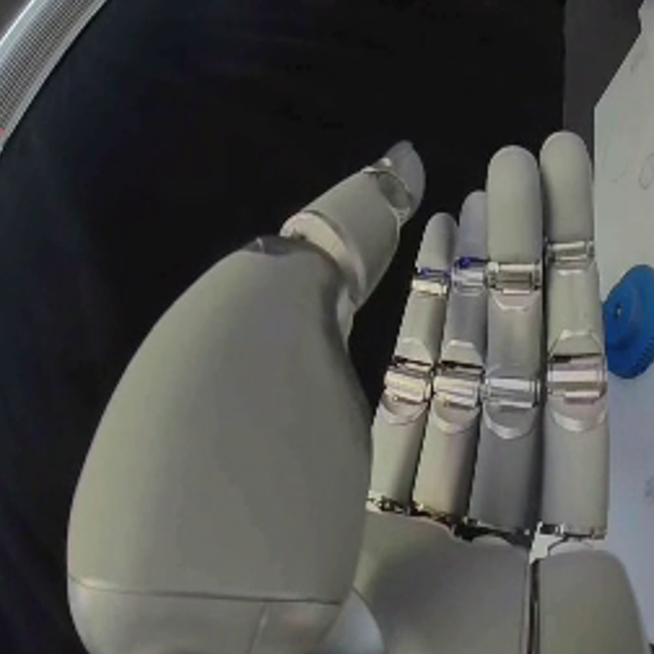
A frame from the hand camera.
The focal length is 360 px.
1. From this vantage point, how far off is the gear seen at (637,310) in m?
approximately 0.162 m
2. Camera-to-pixel (97,177) range in m?
approximately 0.718 m
3. Find the distance between pixel (141,190) and the camera. (Unit: m)
approximately 0.694 m
